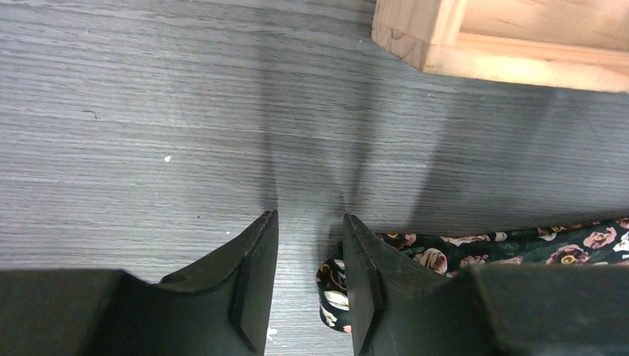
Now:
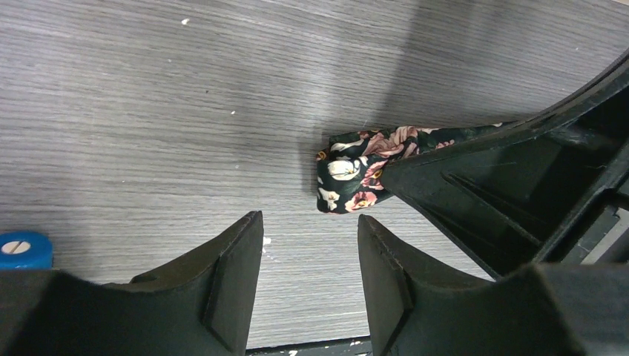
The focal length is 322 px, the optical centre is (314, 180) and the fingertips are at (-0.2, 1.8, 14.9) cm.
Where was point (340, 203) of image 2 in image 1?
[339, 325]
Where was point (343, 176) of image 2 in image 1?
[340, 306]
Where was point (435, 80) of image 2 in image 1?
[467, 189]
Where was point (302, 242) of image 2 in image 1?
[310, 332]
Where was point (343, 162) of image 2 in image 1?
[339, 295]
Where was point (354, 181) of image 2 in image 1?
[349, 312]
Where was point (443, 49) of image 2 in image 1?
[478, 157]
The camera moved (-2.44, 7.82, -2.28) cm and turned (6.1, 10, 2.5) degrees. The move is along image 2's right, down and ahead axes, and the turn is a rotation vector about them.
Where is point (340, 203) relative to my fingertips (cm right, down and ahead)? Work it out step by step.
In image 1: (339, 325)
Lens distortion: small
With the camera's turn undone = (339, 325) rotated by (-6.1, -10, -2.5) degrees = (290, 368)
Parallax in y = 368 - 203 = 165 px
Pixels from centre = 368 - 180 = 188 px
Depth = (focal length × move down - pixels from centre × move ahead) / parallax = (322 × 7.82 - 188 × (-2.28)) / 165 = (2518.04 - (-428.64)) / 165 = 2946.68 / 165 = 17.9 cm
Right of the camera = (x - centre x) × depth / focal length = (340 - 314) × 17.9 / 322 = 1.4 cm
Down from the camera = (y - centre y) × depth / focal length = (203 - 180) × 17.9 / 322 = 1.3 cm
From the fingertips = (right, down, depth) - fingertips = (1.4, 1.3, 17.9) - (-0.2, 1.8, 14.9) = (1.6, -0.5, 3.0) cm
Would closing now pinch that exact spot? no
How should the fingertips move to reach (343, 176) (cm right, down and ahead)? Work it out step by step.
In image 1: (340, 306)
Lens distortion: small
With the camera's turn undone = (340, 306) rotated by (-6.1, -10, -2.5) degrees = (290, 347)
Parallax in y = 347 - 176 = 171 px
Pixels from centre = 347 - 180 = 167 px
Depth = (focal length × move down - pixels from centre × move ahead) / parallax = (322 × 7.82 - 167 × (-2.28)) / 171 = (2518.04 - (-380.76)) / 171 = 2898.8 / 171 = 17.0 cm
Right of the camera = (x - centre x) × depth / focal length = (343 - 314) × 17.0 / 322 = 1.5 cm
Down from the camera = (y - centre y) × depth / focal length = (176 - 180) × 17.0 / 322 = -0.2 cm
From the fingertips = (right, down, depth) - fingertips = (1.5, -0.2, 17.0) - (-0.2, 1.8, 14.9) = (1.7, -2.0, 2.1) cm
Would closing now pinch that exact spot? no
